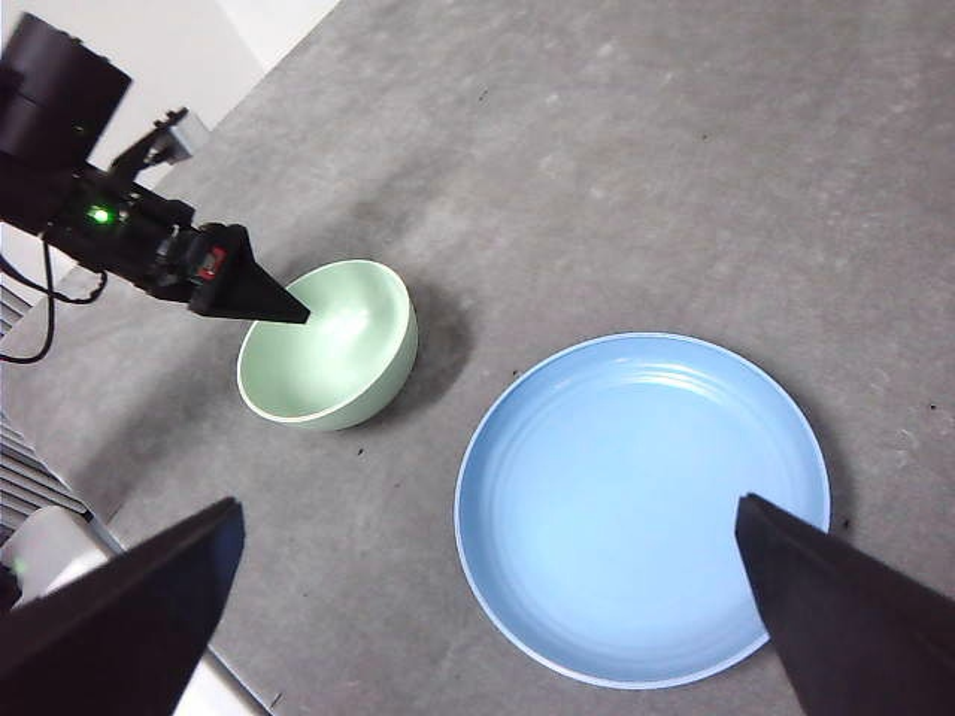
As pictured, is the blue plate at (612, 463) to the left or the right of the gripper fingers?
right
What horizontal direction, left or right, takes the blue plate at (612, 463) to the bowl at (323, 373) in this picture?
left
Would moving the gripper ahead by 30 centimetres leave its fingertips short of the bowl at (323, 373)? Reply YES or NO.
YES
